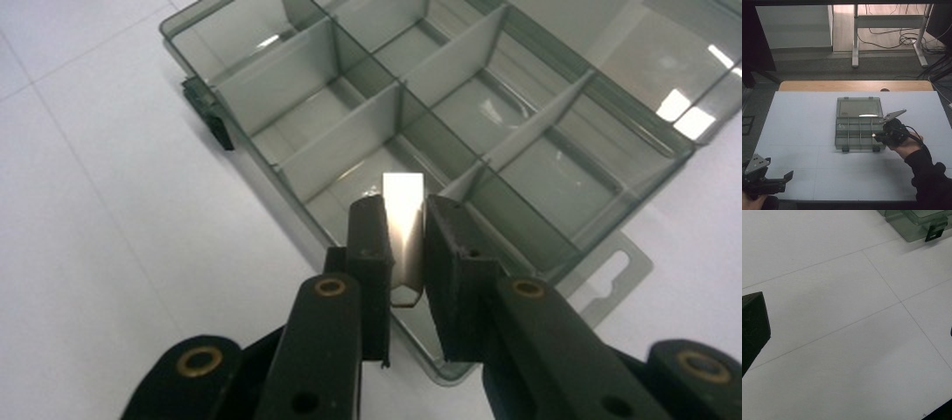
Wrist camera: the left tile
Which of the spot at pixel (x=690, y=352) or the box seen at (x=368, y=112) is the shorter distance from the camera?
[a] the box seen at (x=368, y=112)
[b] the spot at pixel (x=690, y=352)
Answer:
[b] the spot at pixel (x=690, y=352)
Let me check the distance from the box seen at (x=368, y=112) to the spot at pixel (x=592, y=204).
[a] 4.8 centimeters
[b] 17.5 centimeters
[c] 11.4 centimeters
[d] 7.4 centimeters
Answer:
[c] 11.4 centimeters
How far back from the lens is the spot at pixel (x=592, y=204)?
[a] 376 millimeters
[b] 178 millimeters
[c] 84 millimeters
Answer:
[b] 178 millimeters
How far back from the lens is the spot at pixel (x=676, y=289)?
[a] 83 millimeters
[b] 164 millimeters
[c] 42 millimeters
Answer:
[b] 164 millimeters
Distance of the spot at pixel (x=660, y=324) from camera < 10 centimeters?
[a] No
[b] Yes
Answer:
[a] No
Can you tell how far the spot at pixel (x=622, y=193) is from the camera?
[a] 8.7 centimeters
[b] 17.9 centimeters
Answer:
[b] 17.9 centimeters
